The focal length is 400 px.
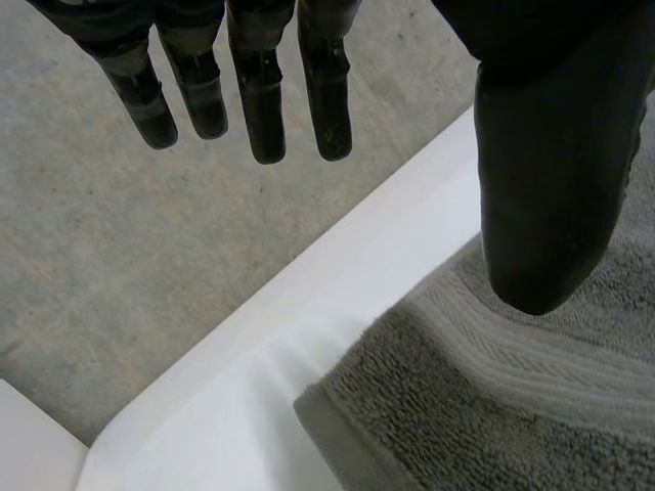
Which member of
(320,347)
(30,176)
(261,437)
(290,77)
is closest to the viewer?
(261,437)

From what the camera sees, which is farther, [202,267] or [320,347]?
[202,267]

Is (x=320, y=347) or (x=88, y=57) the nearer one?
(x=320, y=347)

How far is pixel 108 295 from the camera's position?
479mm

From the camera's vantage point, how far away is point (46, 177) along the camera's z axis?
444mm

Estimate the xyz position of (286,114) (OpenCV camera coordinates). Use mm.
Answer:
(-57, -181, 539)

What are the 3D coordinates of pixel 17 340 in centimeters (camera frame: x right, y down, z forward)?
(-35.0, 10.3, 44.8)

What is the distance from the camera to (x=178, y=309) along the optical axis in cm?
50.9

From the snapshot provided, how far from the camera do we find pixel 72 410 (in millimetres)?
474

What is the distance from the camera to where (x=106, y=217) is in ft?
1.543

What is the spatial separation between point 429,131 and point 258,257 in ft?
1.078

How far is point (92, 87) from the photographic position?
0.453 metres

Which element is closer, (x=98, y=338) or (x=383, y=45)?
(x=98, y=338)

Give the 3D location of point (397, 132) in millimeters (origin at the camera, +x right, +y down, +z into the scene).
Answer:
(104, -176, 605)

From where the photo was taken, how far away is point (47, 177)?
445 millimetres

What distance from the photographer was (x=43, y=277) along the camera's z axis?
1.484 ft

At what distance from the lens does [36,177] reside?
0.441m

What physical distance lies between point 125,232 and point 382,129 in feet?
1.239

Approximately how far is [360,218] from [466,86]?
314mm

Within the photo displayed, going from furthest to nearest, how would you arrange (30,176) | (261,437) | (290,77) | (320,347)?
(290,77) > (30,176) > (320,347) > (261,437)

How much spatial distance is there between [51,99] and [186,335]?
1.022ft

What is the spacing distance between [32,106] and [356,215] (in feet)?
1.286

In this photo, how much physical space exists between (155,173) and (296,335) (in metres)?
0.285
